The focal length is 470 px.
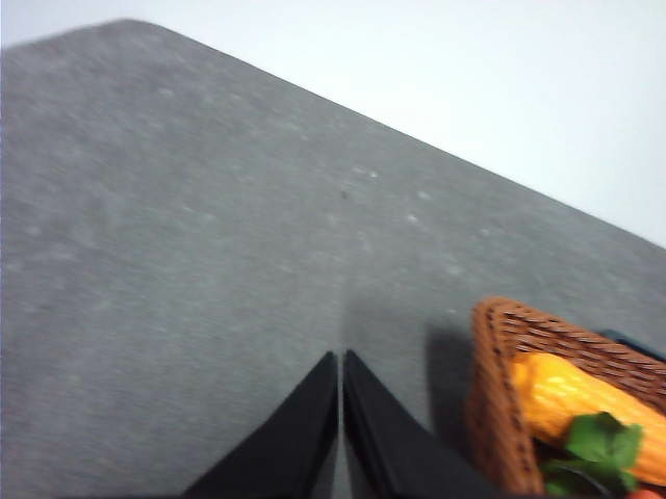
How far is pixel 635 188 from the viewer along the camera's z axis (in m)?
0.762

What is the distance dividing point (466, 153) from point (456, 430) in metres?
0.546

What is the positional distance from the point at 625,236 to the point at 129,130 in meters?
0.738

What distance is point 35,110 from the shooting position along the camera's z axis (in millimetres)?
382

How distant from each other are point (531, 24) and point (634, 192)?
0.324 metres

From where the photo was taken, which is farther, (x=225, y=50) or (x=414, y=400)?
(x=225, y=50)

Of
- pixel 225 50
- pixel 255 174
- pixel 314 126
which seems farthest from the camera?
pixel 225 50

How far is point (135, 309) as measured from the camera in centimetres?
26.7

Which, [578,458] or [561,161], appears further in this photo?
[561,161]

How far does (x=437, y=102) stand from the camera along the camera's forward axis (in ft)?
2.340

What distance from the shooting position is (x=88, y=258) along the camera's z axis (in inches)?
11.13

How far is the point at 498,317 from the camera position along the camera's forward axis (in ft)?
0.936

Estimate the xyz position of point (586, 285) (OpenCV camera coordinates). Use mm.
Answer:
(277, 42, 550)

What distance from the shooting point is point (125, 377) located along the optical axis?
232 mm

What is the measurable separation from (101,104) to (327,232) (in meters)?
0.238

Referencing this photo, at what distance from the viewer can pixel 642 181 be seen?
754mm

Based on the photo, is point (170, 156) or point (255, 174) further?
point (255, 174)

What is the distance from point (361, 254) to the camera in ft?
1.342

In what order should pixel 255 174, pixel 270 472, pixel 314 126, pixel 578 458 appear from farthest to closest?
1. pixel 314 126
2. pixel 255 174
3. pixel 578 458
4. pixel 270 472

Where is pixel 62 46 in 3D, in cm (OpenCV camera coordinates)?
(-29.9, -21.4, 50.0)

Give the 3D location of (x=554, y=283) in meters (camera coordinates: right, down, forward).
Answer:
(0.227, 0.038, 0.520)

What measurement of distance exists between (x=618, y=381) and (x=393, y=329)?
0.154 metres

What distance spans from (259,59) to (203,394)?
22.82 inches
